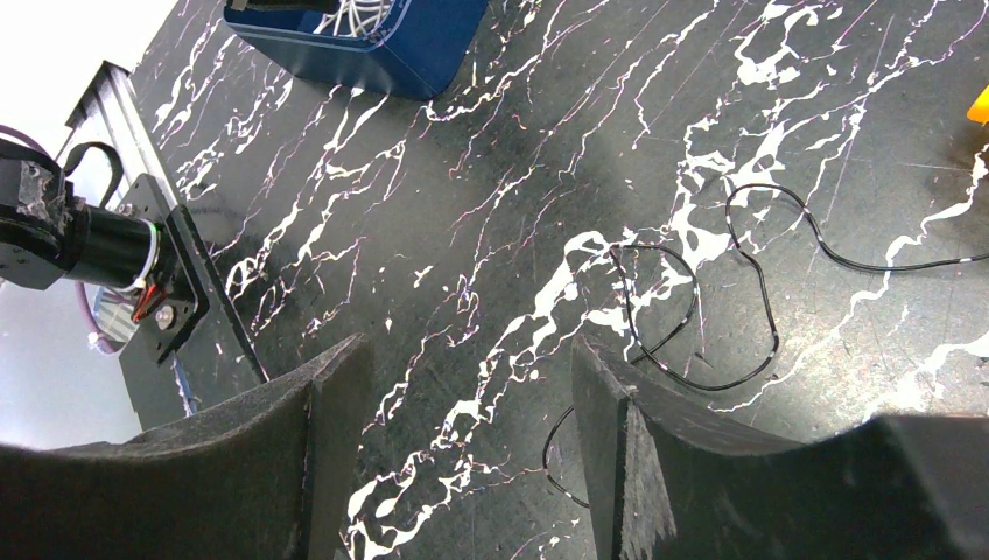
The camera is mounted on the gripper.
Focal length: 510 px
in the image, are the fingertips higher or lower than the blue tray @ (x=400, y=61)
lower
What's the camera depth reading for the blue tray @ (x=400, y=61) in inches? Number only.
11.3
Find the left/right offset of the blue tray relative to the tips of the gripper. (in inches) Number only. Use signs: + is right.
-1.7
